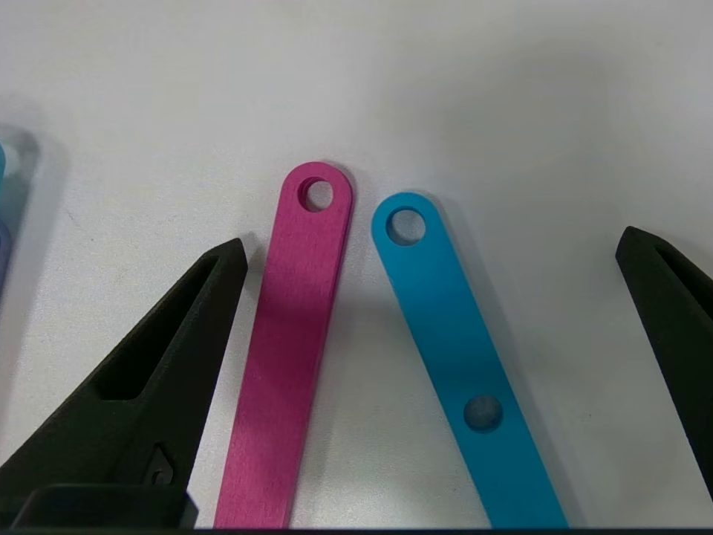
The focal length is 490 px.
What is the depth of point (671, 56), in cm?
12.7
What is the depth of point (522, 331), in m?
0.127
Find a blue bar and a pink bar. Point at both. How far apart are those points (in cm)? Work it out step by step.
Blue bar: pixel (460, 356), depth ≈ 12.1 cm
Pink bar: pixel (290, 349), depth ≈ 12.3 cm
Gap in the image plane ≈ 4.3 cm
Depth gap = 12.3 − 12.1 = 0.2 cm
Straight-line distance = √(gap in the image plane² + depth gap²) = √(4.3² + 0.2²) = 4.3 cm
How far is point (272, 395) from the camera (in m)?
0.123
